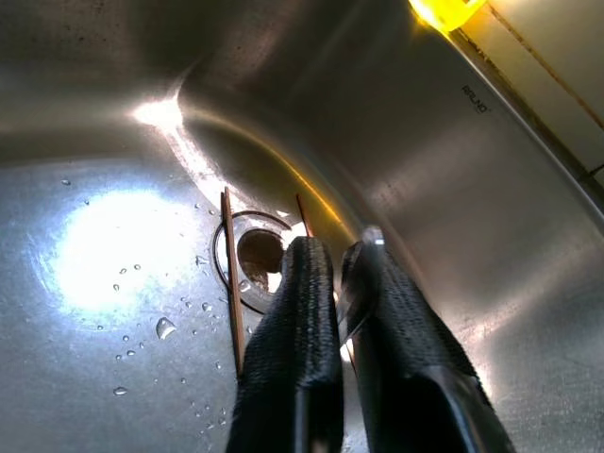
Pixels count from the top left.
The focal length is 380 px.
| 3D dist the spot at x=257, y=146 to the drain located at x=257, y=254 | 12.0 centimetres. |
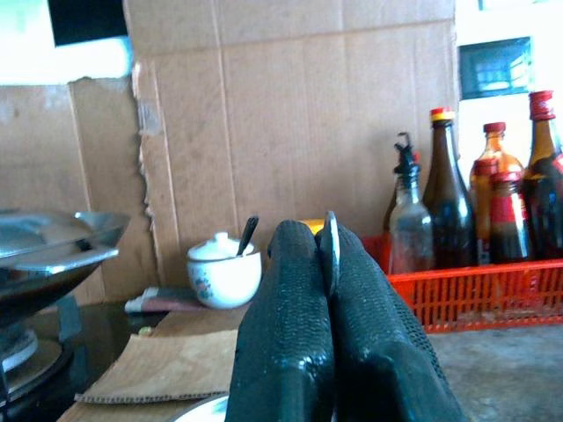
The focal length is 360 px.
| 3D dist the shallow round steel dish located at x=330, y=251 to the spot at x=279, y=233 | 2.1 centimetres. |
